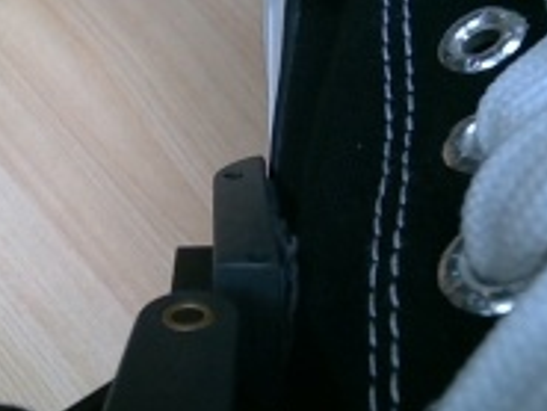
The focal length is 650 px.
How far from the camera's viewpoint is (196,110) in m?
0.234

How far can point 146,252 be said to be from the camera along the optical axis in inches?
9.10

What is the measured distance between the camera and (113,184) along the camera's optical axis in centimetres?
23.3

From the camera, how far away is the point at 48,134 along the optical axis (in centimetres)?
23.5

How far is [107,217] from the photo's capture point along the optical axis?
9.14 inches

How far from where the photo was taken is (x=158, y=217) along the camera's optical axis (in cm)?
23.2

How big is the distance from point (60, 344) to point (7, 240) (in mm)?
43

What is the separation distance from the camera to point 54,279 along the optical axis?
9.10 inches

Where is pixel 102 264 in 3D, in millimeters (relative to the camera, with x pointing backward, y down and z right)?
(-231, 21, -62)

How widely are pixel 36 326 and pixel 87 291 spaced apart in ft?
0.073

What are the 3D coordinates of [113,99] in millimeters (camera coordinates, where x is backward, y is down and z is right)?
(-235, -40, -60)

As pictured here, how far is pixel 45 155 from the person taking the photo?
0.234 meters

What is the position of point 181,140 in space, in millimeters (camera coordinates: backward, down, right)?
(-234, -24, -34)

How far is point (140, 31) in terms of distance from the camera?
237 mm

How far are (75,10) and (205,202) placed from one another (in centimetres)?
9.0
